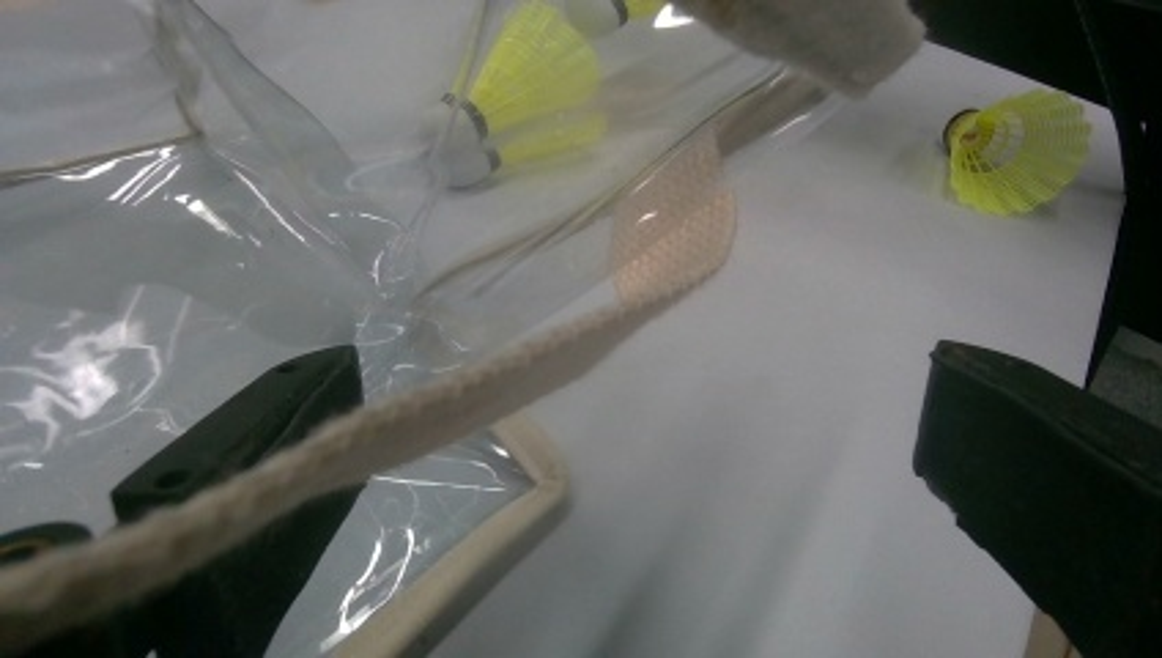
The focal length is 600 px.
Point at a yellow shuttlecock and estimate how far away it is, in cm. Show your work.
Pixel: (1018, 143)
Edges: (1003, 99), (1035, 207)
Apparent size = sqrt((1035 - 1003)^2 + (207 - 99)^2) = 113 px
True size ≈ 6.1 cm
Depth = focal length * true size / apparent size = 600 * 6.1 / 113 = 32.4 cm
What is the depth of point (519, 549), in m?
0.16
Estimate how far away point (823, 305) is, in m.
0.25
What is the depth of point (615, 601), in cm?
15.5
